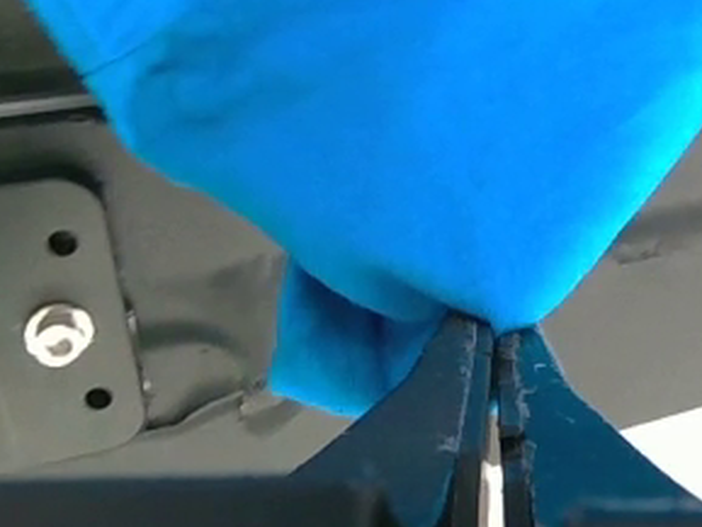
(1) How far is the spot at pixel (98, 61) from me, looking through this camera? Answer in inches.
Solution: The spot at pixel (98, 61) sits about 7.9 in away.
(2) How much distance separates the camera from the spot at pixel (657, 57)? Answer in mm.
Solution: The spot at pixel (657, 57) sits about 193 mm away.
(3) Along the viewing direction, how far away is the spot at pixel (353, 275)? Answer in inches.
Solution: Roughly 6.0 in.
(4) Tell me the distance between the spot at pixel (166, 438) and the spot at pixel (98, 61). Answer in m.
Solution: 0.098 m
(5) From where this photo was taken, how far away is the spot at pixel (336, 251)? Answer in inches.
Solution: It's roughly 6.1 in from the lens.
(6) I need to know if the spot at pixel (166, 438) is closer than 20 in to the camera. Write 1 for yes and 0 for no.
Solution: 1
